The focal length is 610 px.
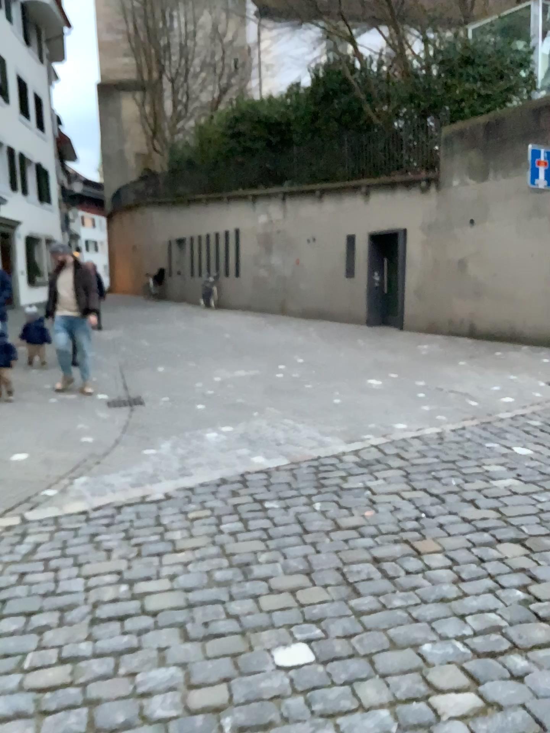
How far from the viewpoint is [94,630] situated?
2316 millimetres

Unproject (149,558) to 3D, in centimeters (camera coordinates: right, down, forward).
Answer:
(-59, 94, 289)

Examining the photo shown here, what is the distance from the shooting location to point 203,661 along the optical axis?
6.90 feet

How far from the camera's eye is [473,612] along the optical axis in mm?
2320

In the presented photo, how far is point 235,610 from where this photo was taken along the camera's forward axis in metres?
2.42

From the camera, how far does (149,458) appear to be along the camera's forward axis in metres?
4.41

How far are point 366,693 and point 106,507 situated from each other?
2.11 meters

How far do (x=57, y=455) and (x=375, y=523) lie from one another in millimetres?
2527

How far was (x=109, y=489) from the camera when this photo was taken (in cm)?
384

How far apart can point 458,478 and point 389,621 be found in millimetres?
1662

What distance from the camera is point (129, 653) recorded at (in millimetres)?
2170

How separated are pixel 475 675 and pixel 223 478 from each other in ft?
7.41

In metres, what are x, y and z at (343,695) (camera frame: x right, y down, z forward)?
(0.22, 1.04, 1.89)

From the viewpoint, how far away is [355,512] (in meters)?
3.33

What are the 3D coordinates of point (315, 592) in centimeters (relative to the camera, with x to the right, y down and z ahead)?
(17, 96, 252)

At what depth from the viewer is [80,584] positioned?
105 inches
